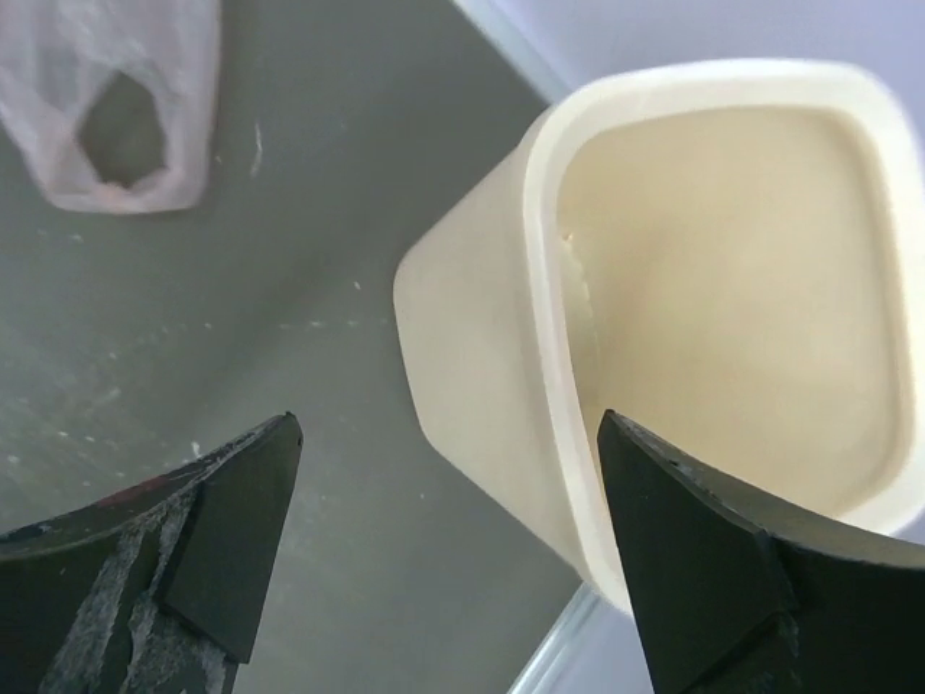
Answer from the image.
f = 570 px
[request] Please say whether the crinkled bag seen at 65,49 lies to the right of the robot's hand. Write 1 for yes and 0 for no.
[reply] 0
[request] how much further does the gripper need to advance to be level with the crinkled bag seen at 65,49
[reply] I'd say 30.6 centimeters.
